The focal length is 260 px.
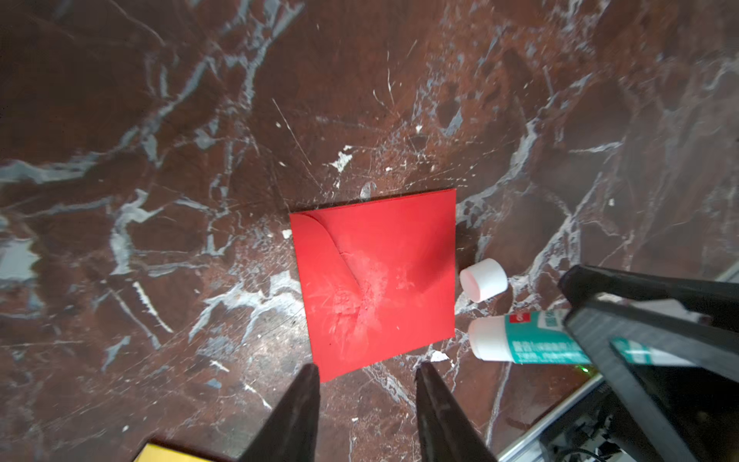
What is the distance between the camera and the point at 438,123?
164 mm

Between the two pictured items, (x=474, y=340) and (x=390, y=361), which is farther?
(x=390, y=361)

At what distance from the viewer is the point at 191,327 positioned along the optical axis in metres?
0.147

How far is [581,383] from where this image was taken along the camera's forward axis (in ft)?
0.917

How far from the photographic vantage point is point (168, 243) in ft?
0.440

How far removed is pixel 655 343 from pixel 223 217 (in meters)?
0.194

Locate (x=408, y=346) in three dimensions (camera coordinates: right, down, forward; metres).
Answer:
(0.031, 0.082, 0.194)

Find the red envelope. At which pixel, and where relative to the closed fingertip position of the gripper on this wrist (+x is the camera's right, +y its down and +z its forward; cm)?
[380, 280], offset (0.8, -1.9, 7.8)

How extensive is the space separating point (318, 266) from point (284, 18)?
0.123 m

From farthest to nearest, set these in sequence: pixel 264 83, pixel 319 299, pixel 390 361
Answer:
pixel 390 361 > pixel 319 299 > pixel 264 83

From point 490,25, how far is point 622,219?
20.8cm

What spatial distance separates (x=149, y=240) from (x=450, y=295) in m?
0.190

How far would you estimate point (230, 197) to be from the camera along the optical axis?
0.138 metres

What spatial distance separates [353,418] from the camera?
0.643ft

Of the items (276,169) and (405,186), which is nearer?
(276,169)

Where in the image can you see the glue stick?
(515, 339)

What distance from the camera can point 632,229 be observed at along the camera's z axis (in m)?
0.247

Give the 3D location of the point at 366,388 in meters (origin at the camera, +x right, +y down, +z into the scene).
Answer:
(-0.001, 0.110, 0.193)

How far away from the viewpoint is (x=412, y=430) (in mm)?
218
